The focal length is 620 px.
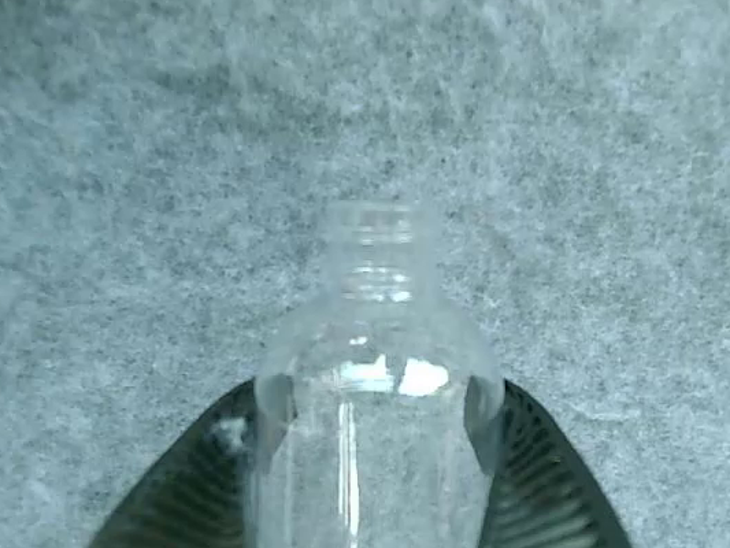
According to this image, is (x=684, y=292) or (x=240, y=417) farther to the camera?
(x=684, y=292)

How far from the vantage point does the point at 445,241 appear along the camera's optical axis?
0.155 metres

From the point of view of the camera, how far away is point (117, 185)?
14.8cm

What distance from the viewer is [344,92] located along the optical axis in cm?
14.7

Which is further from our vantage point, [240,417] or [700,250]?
[700,250]

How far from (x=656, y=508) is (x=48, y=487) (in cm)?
16.4

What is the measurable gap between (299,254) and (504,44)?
2.80 inches

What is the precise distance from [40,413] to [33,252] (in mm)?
40

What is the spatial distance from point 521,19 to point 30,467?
16.3 centimetres

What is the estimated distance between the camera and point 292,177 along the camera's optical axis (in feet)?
0.494

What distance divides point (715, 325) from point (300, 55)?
129 mm

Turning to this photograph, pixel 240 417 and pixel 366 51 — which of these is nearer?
pixel 240 417

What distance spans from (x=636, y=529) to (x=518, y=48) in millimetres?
137

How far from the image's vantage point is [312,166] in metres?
0.150

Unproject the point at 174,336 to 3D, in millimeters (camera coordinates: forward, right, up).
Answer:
(156, -47, -15)

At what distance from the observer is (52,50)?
0.466ft

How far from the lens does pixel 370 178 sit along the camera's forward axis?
15.1cm

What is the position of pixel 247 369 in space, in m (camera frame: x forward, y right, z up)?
(0.159, -0.030, -0.024)

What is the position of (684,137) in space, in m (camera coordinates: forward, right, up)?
(0.153, 0.081, 0.035)

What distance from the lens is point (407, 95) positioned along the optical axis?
0.487 ft

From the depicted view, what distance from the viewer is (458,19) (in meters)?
0.146
